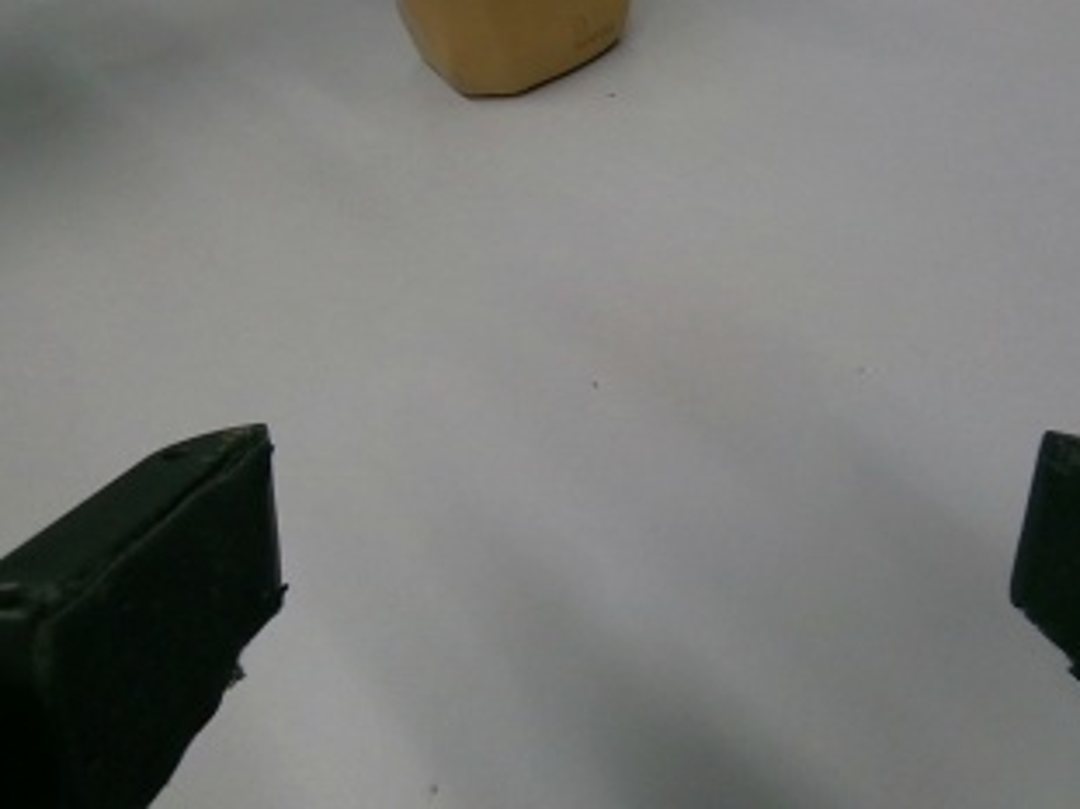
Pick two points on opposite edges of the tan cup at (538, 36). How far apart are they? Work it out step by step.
Actual size ≈ 7.4 cm
Edges: (414, 36), (619, 36)
Size in the image = 619 - 414 = 205 px
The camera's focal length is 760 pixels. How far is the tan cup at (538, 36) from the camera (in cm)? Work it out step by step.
Depth = focal length * actual size / size in the image = 760 * 7.4 / 205 = 27.4 cm
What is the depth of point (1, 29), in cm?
37.8
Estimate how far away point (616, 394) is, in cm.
19.2
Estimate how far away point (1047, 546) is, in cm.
7.9
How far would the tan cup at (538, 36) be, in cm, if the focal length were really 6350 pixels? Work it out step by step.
Depth = focal length * actual size / size in the image = 6350 * 7.4 / 205 = 229.2 cm
